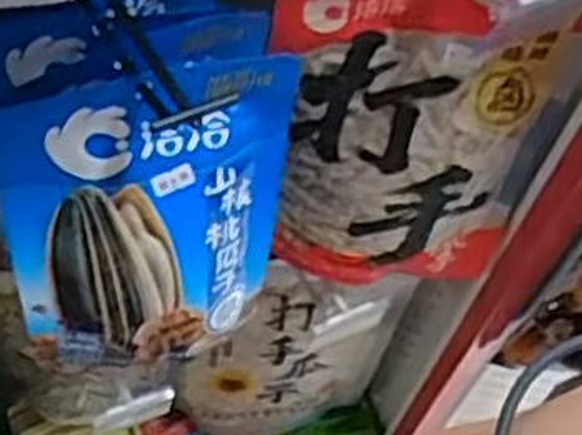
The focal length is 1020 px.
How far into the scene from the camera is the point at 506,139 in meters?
0.65

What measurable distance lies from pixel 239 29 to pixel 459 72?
0.16m

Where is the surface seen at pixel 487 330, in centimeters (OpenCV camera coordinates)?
(15.6, 9.2, 84.7)

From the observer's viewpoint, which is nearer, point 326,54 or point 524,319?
point 326,54

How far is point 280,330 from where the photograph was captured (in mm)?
875

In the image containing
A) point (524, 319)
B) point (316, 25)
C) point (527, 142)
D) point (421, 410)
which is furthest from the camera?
point (421, 410)

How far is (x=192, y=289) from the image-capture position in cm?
58.6

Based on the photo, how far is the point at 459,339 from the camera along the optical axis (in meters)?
0.87

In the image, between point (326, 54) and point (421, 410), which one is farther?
point (421, 410)

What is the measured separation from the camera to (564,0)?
519 millimetres

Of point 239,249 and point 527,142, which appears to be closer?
point 239,249

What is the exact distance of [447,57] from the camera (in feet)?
2.02

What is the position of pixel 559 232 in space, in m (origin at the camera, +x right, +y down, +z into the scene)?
(0.184, 0.012, 0.747)

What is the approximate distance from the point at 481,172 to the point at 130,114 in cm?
25.5

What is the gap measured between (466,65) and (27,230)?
0.27 meters

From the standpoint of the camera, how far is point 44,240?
0.54 m

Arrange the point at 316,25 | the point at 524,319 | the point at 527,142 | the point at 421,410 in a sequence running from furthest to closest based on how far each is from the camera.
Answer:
the point at 421,410 → the point at 524,319 → the point at 527,142 → the point at 316,25

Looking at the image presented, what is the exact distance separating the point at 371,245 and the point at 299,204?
0.06m

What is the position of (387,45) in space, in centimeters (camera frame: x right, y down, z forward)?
(5.3, -9.7, 61.0)

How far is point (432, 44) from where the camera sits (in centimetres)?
61.0

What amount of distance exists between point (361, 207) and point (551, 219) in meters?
0.14

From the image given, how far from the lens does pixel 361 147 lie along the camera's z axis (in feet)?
2.13

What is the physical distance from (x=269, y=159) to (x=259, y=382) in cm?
42.7
